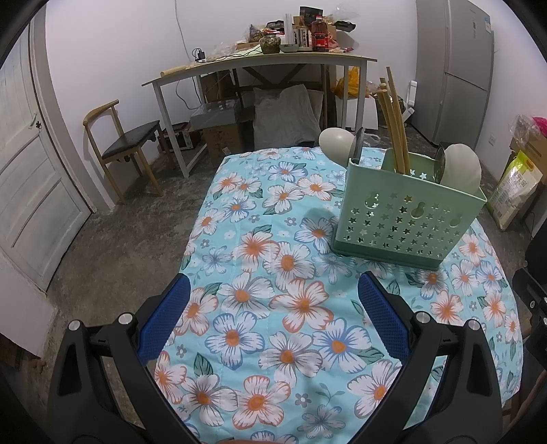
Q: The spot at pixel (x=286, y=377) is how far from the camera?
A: 17.5 centimeters
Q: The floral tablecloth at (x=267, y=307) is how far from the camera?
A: 23.5 centimeters
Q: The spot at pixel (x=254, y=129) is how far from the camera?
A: 134.7 centimeters
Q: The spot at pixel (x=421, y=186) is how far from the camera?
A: 17.5 centimeters
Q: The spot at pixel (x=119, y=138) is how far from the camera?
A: 112.4 centimeters
